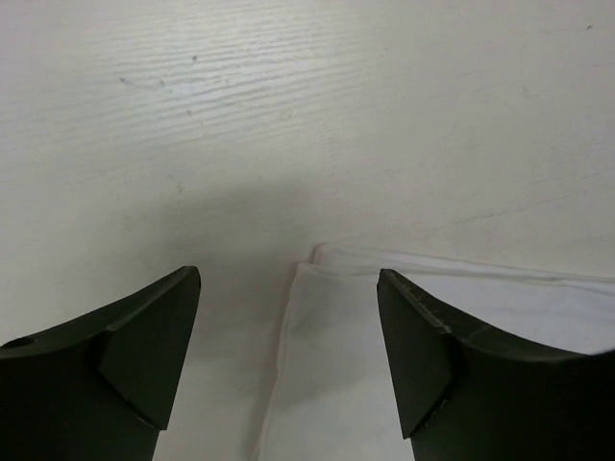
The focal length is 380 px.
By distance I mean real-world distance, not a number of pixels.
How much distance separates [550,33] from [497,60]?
0.035m

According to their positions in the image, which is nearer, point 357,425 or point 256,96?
point 256,96

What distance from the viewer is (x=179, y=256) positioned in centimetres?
20.8

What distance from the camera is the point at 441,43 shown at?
0.673 feet

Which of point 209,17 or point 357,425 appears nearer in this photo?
point 209,17

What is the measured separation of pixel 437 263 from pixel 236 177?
133mm

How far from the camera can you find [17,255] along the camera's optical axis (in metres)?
0.194

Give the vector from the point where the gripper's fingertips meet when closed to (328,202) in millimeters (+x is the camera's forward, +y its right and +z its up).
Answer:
(65, 21, 35)

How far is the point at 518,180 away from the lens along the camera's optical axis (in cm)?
23.1

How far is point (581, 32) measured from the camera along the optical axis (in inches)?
8.51

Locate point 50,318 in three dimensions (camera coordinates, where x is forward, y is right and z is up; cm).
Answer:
(20.4, -13.7, -4.6)

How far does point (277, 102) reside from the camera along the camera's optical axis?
0.198 m

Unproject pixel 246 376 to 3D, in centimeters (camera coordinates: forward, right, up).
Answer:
(23.2, -3.3, -8.8)

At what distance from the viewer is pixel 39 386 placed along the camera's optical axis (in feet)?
0.199

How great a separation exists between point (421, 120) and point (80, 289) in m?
0.211

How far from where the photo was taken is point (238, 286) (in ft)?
0.715

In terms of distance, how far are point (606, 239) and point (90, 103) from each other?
0.324 m

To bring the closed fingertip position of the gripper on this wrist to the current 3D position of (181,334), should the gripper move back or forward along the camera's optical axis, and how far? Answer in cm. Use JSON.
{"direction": "back", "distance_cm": 2.0}

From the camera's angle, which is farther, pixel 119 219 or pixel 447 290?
pixel 447 290

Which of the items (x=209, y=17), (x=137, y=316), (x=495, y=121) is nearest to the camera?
(x=137, y=316)

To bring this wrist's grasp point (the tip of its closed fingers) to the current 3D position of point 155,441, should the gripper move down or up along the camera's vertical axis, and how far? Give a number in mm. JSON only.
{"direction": "down", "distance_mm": 43}

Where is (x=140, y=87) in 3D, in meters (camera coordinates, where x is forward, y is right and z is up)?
(0.186, -0.079, 0.073)

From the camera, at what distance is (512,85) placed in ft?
0.713

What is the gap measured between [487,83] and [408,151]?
6.0 centimetres

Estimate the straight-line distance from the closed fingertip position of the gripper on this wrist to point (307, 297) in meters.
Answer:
0.080

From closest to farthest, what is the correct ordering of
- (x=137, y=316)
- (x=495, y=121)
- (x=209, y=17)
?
(x=137, y=316) → (x=209, y=17) → (x=495, y=121)

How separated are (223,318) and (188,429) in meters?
0.078
